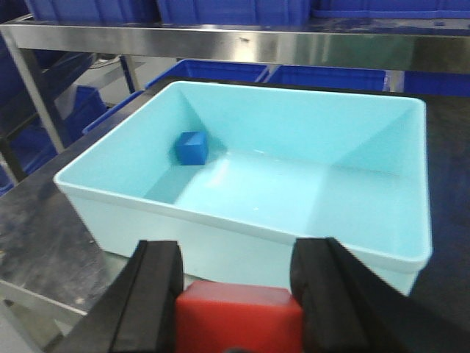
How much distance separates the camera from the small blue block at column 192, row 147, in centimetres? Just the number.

49.4

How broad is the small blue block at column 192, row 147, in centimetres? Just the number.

4.7

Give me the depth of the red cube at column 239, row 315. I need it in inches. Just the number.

3.8

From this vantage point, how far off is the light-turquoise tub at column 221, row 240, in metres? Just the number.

0.305

